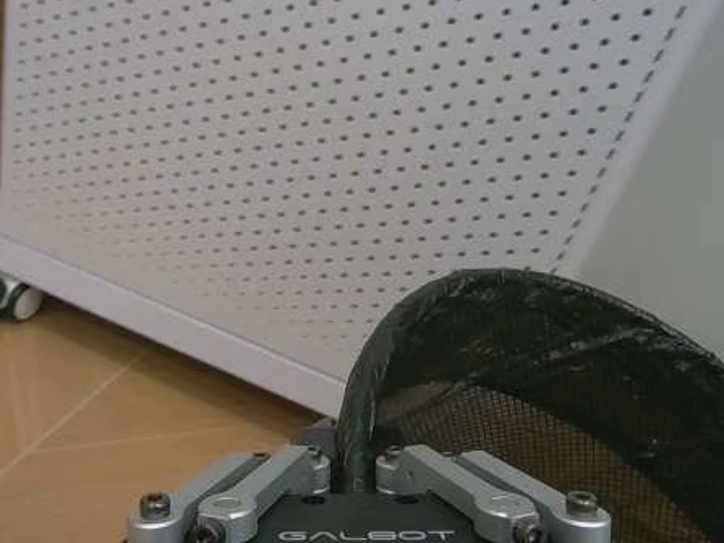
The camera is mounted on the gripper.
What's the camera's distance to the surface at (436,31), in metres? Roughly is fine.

Approximately 0.46 m.

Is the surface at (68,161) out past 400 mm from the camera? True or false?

True.

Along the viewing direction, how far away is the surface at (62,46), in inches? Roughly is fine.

Approximately 21 in.

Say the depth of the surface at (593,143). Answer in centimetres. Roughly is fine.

Approximately 47 cm.

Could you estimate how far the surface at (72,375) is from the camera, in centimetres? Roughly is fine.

Approximately 63 cm.

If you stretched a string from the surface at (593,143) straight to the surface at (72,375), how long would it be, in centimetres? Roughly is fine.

Approximately 52 cm.

